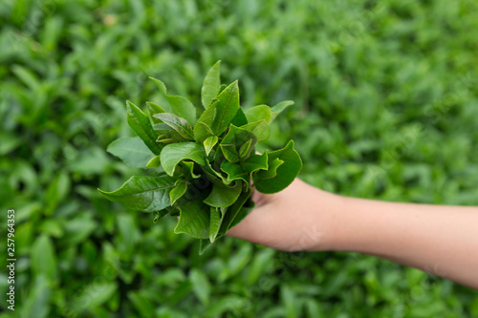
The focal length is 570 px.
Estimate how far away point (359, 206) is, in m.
0.61
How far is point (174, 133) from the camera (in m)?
0.48
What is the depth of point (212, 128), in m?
0.48
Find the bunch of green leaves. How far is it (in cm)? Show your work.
Pixel: (203, 159)
Edges: (101, 191), (293, 145)
Size in the image = √((293 − 101)² + (191 − 145)²) = 197 px
Actual size ≈ 16.5 cm
Depth = focal length × actual size ÷ size in the image = 570 × 16.5 ÷ 197 = 47.7 cm
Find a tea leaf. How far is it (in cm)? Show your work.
Pixel: (143, 193)
Edges: (103, 195), (173, 187)
Size in the image = √((173 − 103)² + (195 − 187)²) = 70 px
Actual size ≈ 5.8 cm
Depth = focal length × actual size ÷ size in the image = 570 × 5.8 ÷ 70 = 47.2 cm
